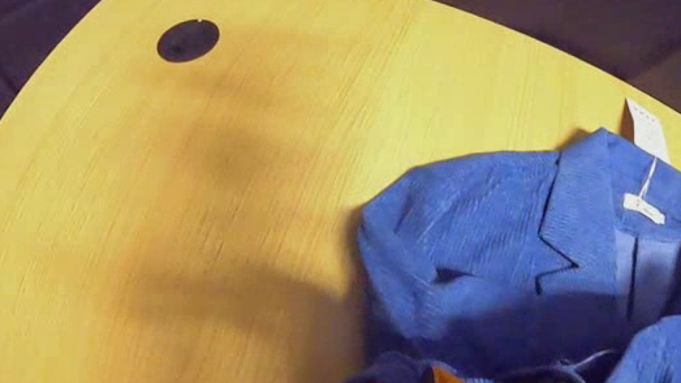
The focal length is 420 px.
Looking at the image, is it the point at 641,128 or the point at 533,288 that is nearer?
the point at 533,288

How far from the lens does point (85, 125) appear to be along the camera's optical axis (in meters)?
0.315

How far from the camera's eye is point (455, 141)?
329 millimetres

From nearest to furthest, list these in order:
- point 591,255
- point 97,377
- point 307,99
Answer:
point 97,377, point 591,255, point 307,99

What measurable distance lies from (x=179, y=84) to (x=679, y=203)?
476 millimetres

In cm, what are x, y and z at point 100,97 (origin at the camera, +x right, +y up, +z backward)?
(-22.1, 10.1, -32.8)

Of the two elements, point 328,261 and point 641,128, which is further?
point 641,128

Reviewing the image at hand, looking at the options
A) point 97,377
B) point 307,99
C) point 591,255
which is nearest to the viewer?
point 97,377

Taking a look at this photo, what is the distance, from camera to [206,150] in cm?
31.2

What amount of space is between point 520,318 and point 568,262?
2.69 inches

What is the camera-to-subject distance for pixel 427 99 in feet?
1.130

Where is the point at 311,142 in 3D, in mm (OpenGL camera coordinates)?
(-23, 43, -320)

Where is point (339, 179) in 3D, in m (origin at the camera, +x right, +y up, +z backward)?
(-0.001, 0.011, -0.308)

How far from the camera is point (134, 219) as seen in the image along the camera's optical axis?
28.6cm

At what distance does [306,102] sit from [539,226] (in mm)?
216

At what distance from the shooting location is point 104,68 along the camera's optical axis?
0.341m

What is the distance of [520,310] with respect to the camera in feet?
0.851

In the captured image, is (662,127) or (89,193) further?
(662,127)

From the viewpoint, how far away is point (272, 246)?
0.283 metres

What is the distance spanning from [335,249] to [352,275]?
24 mm

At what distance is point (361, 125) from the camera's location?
1.078 feet

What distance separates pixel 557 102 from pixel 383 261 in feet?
0.842

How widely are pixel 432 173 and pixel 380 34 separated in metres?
0.177
